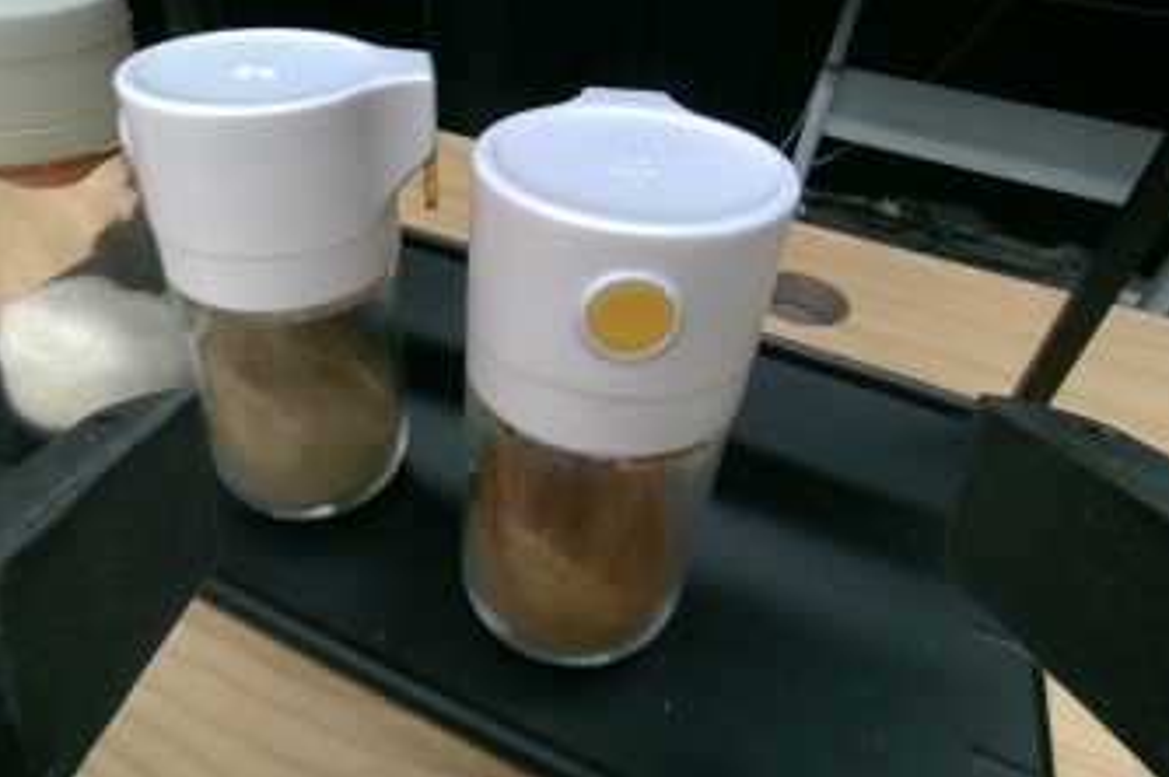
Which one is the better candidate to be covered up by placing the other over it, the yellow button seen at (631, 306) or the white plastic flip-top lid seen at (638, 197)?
the yellow button

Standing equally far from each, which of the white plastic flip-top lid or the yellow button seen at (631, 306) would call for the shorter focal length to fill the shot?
the white plastic flip-top lid

